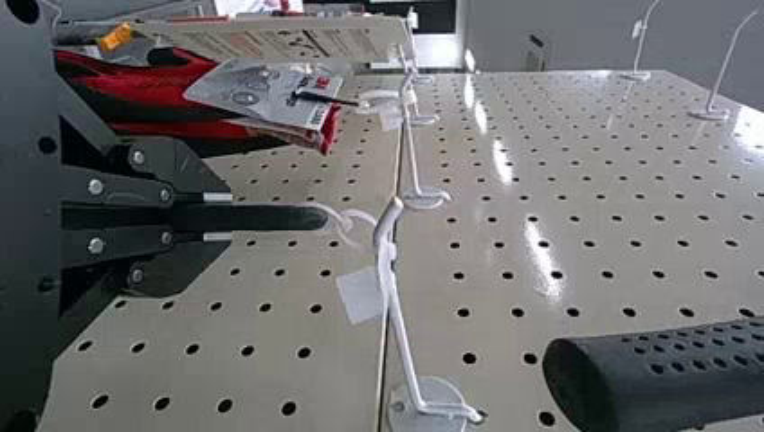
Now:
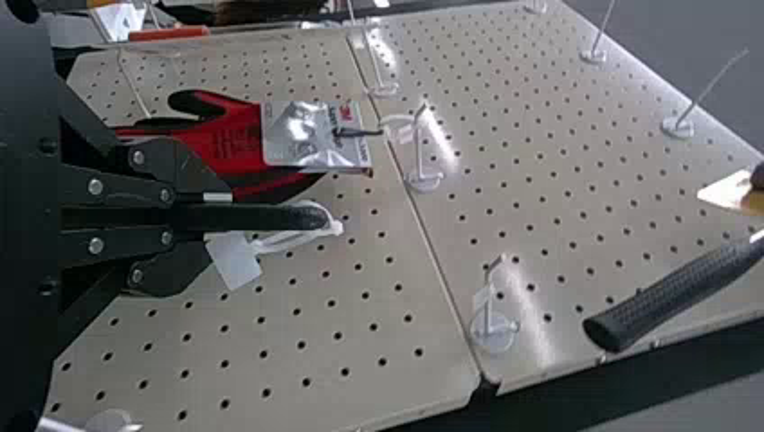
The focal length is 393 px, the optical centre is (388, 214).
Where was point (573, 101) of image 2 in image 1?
[672, 152]
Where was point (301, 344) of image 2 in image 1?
[144, 349]
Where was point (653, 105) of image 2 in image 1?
out of view
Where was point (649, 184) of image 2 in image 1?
out of view
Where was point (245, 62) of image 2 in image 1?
hidden
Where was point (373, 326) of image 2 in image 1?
[249, 351]
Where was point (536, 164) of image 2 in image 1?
[591, 204]
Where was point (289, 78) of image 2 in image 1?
hidden
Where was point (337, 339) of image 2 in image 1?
[189, 354]
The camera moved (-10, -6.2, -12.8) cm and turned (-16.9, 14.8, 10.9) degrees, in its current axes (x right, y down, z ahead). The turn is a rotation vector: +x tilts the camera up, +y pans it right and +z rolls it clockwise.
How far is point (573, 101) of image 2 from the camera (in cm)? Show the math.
Same point in image 1: (672, 152)
Lens distortion: small
Without the rotation = (672, 152) rotated by (16.9, -14.8, -10.9) degrees = (534, -2)
Shift in y = -2 - 101 = -103 px
Pixels from centre = -2 - 214 = -216 px
Depth = (focal length * move down - pixels from centre * move ahead) / shift = (393 * (-6.2) - (-216) * (-12.8)) / (-103) = (-2436.6 - 2764.8) / (-103) = -5201.4 / (-103) = 50.5 cm
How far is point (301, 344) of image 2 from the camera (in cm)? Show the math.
Same point in image 1: (144, 349)
Lens distortion: small
Without the rotation = (144, 349) rotated by (16.9, -14.8, -10.9) degrees = (28, 302)
Shift in x = 28 - 301 = -273 px
Pixels from centre = 28 - 388 = -360 px
Depth = (focal length * move right - pixels from centre * move ahead) / shift = (393 * (-10) - (-360) * (-12.8)) / (-273) = (-3930 - 4608) / (-273) = -8538 / (-273) = 31.3 cm
